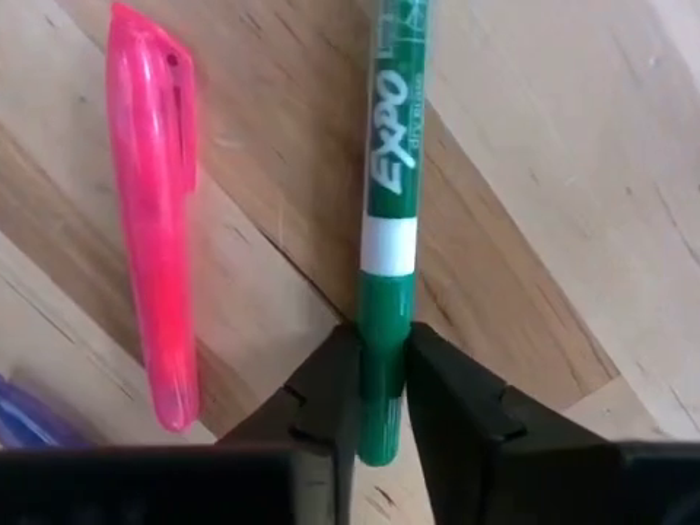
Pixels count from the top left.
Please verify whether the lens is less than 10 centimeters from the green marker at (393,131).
yes

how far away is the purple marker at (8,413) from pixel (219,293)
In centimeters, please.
Around 5.0 centimeters, point to point.

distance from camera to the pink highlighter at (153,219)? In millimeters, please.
Looks like 80 millimeters.

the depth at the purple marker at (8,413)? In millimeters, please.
94 millimeters from the camera.

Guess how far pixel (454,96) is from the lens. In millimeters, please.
Pixel (454,96) sits about 82 millimeters away.

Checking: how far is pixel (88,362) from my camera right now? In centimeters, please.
About 9.9 centimeters from the camera.

